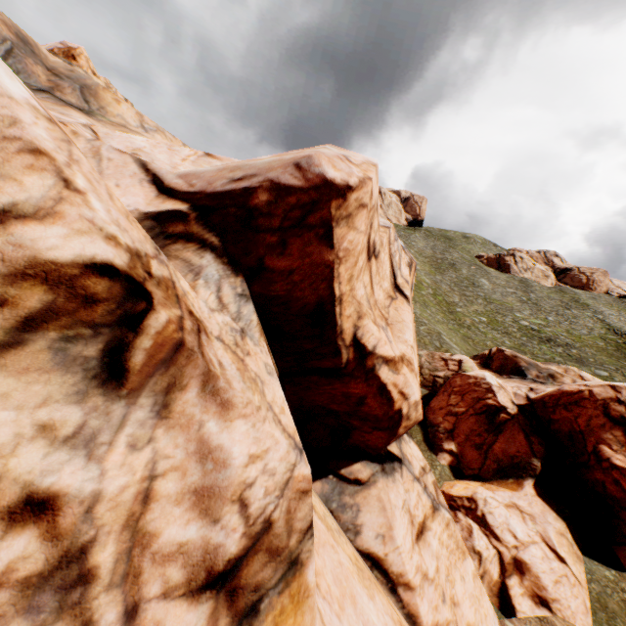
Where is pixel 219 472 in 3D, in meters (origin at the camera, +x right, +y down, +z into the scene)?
(-1.31, 2.24, 4.39)

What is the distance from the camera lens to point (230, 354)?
5.27 metres

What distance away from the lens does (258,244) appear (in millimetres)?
6422

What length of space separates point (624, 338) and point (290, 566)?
181ft

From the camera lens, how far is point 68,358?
3303 millimetres

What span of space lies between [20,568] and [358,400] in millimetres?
6755

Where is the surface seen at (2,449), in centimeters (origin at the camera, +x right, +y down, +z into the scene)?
(-297, 131, 299)

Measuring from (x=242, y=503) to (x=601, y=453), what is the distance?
63.0ft

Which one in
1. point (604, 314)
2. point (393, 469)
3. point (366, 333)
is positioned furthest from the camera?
point (604, 314)

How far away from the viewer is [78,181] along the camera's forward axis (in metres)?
3.78

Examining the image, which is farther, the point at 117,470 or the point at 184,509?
the point at 184,509

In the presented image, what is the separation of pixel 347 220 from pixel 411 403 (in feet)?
19.0

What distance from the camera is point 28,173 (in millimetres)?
3332

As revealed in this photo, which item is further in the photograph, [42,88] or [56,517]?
[42,88]

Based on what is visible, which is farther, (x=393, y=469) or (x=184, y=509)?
(x=393, y=469)

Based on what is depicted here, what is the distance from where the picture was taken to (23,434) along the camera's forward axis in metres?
3.11

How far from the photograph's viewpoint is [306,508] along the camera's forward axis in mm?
5223

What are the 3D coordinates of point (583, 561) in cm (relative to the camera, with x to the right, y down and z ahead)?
(1141, 1050, 1320)

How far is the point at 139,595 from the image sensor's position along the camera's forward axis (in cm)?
353

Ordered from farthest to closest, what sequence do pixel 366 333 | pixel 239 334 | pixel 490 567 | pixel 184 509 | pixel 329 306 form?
pixel 490 567
pixel 366 333
pixel 329 306
pixel 239 334
pixel 184 509

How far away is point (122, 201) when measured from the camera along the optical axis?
19.4 feet

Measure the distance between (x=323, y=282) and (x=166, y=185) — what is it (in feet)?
12.5

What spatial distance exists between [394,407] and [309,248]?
5248mm
